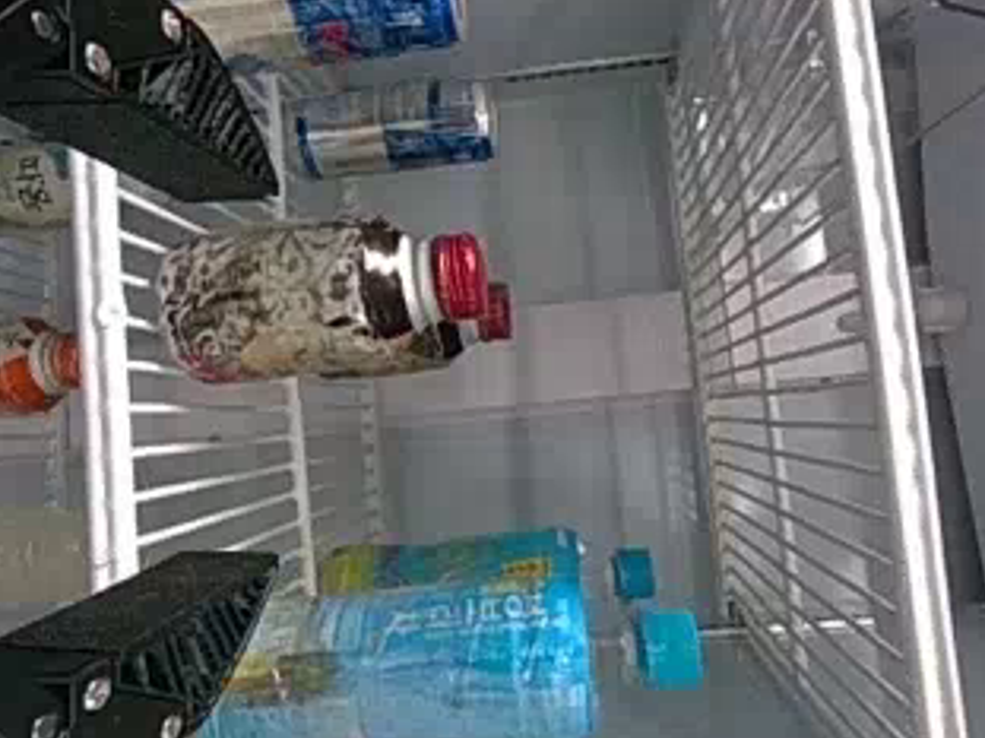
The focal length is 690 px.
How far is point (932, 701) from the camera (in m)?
0.226
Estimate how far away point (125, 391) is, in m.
0.253
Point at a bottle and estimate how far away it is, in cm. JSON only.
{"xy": [11, 356], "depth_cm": 44.3}
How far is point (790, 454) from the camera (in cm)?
35.7
